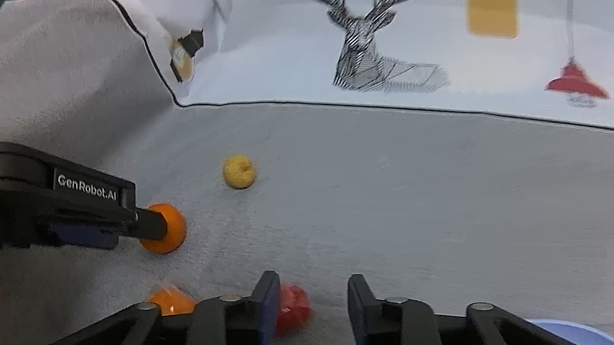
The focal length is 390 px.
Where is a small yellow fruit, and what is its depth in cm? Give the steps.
Pixel: (239, 170)
Edges: (239, 155), (239, 189)
Apparent size = 189 - 155 = 34 px
Real size: about 2.8 cm
Distance = focal length * real size / apparent size = 390 * 2.8 / 34 = 32.1 cm
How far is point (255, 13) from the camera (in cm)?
44.2
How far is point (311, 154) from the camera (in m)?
0.34
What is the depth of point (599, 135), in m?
0.30
